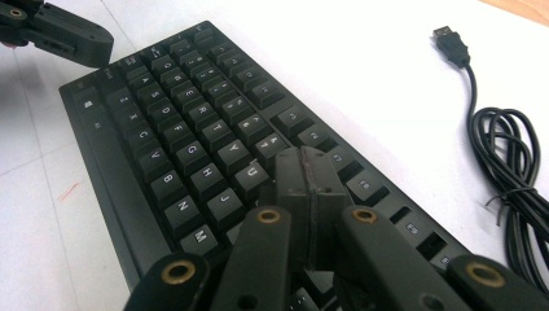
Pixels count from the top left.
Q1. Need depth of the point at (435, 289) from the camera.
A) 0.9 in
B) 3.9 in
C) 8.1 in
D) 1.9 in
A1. D

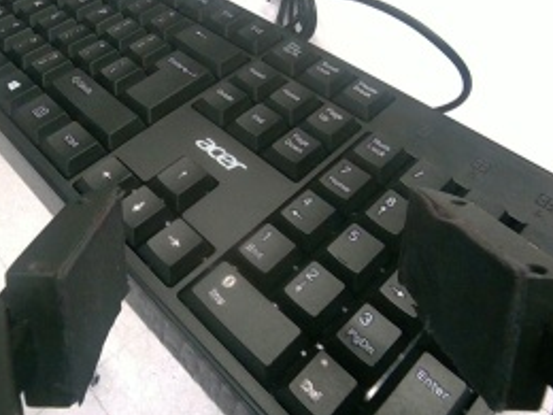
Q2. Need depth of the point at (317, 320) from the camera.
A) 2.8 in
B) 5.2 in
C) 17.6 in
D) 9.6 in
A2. B

